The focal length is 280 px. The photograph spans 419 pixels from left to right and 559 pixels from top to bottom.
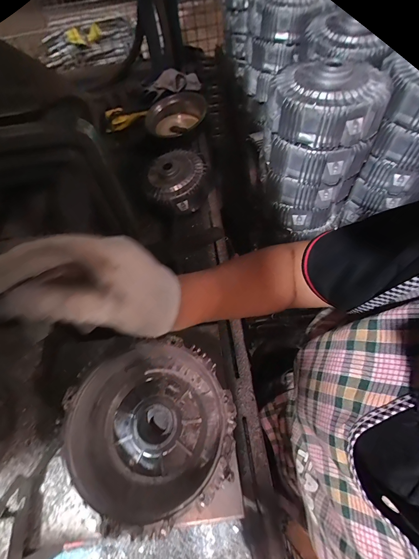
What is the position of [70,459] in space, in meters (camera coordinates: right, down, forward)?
(-0.152, 0.196, 0.310)

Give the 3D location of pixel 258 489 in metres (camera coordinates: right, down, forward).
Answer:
(0.077, 0.330, 0.447)

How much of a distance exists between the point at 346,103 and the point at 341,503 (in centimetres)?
50.0

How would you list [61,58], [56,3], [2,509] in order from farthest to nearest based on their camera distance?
[56,3] > [61,58] > [2,509]

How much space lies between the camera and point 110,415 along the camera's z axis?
0.378 meters

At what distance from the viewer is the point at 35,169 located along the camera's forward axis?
2.353 ft

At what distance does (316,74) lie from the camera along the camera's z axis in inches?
17.33

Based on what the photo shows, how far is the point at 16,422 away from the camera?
34.6cm

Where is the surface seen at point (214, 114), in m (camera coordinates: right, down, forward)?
(0.024, -0.841, 1.445)

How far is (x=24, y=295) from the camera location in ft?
0.532

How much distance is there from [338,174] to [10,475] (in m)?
0.654

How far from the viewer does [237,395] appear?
0.513 metres

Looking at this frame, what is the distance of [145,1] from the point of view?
2.690 ft

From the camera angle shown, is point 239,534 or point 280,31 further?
point 280,31

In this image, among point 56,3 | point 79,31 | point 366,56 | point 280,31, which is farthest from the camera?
point 56,3

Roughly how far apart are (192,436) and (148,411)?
0.071 m

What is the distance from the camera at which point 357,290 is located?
0.860 ft

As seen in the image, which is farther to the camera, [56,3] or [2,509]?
[56,3]

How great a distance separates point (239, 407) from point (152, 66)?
1.057 m

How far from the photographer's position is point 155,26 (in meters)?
0.863

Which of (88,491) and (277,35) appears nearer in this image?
(88,491)

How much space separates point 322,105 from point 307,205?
0.193 meters

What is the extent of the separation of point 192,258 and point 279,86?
388mm
